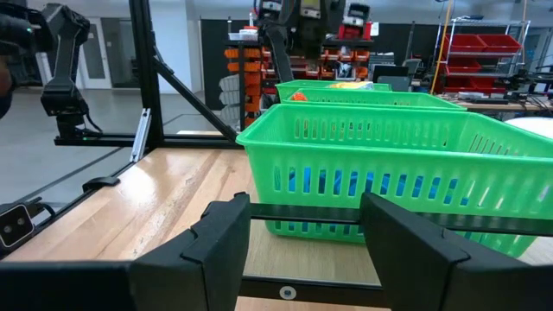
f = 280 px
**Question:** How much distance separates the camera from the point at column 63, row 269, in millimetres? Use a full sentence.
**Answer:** The point at column 63, row 269 appears at a camera distance of 34 mm.

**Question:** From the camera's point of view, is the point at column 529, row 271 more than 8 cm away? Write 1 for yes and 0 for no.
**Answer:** 0

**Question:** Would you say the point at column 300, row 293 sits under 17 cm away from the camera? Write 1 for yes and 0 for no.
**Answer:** 0

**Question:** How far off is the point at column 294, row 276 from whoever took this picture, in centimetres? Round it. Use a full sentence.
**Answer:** In this image, the depth of the point at column 294, row 276 is roughly 30 cm.

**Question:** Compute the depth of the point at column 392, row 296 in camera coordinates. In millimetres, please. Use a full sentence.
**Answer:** The camera is separated from the point at column 392, row 296 by 82 mm.

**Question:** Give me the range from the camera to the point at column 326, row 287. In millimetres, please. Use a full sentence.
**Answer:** From the lens, the point at column 326, row 287 is about 289 mm away.

